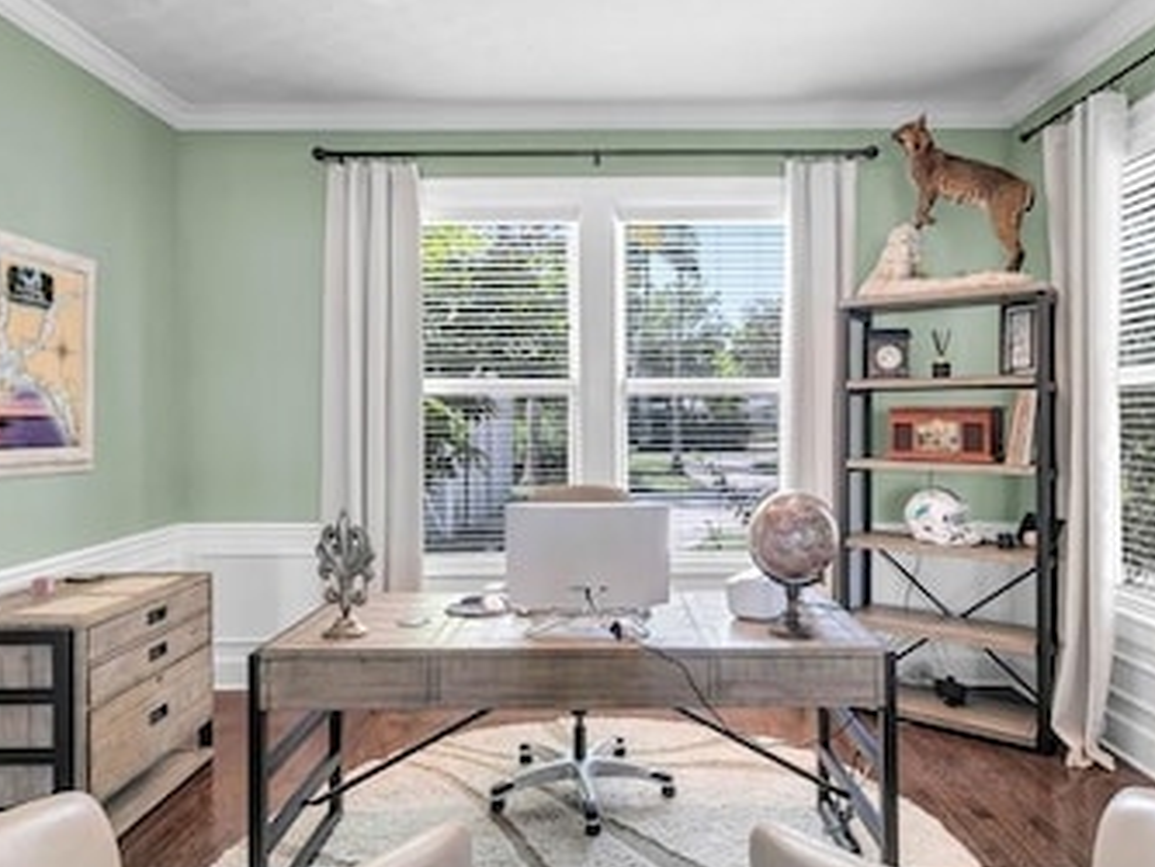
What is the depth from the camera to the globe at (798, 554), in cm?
227.0
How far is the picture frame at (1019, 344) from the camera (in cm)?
364.1
